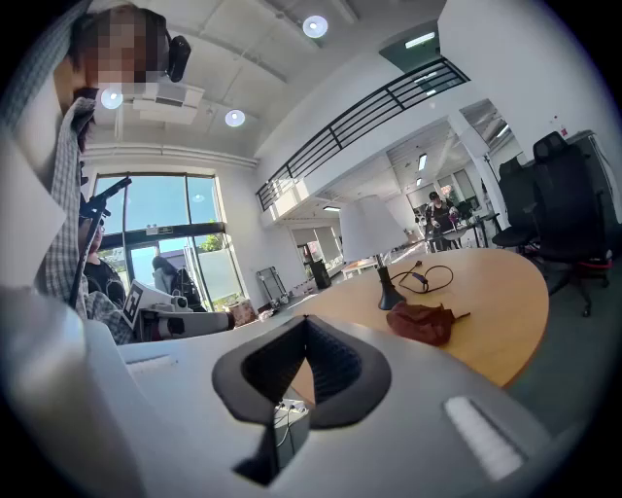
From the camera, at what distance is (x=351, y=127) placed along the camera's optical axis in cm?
254.1

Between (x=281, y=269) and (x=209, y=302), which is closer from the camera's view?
(x=209, y=302)

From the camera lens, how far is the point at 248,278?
3.65m

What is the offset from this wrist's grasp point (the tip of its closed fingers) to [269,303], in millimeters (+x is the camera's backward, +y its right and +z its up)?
(-3690, -1065, -1556)

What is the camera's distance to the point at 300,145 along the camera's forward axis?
3.33m

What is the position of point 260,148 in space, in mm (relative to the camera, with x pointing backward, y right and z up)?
(-4055, -1521, 3089)

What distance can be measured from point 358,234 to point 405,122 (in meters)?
3.01

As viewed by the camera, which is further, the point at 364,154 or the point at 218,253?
the point at 218,253

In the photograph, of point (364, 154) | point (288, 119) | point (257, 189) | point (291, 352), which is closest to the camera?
point (291, 352)

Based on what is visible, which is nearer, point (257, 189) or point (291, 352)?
point (291, 352)

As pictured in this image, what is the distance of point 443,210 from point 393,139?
1.58 meters

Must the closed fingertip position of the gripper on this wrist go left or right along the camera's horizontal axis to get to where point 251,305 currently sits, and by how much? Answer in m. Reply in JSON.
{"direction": "left", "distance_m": 1.398}

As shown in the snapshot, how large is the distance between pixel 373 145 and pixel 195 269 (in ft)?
15.48

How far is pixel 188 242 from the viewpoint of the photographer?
305.6cm

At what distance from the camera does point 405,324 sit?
0.27 meters

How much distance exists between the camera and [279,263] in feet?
14.44

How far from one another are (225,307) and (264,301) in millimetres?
1050

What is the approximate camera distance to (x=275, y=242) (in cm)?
449.6

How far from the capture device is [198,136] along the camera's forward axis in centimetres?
305.9

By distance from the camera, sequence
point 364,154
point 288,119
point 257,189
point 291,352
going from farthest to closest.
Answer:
point 257,189, point 288,119, point 364,154, point 291,352

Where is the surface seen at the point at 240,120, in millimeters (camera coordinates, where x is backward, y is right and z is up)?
(-2877, -1747, 3211)

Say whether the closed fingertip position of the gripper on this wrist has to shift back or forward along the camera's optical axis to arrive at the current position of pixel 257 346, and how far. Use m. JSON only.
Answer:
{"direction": "back", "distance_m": 0.041}

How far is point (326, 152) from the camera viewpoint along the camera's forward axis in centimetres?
294.5

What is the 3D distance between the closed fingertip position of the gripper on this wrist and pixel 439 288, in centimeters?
52.6

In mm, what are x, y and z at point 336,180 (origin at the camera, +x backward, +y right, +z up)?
(-3015, 610, 1416)

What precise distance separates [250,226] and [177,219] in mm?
1957

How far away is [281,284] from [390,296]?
396.1 cm
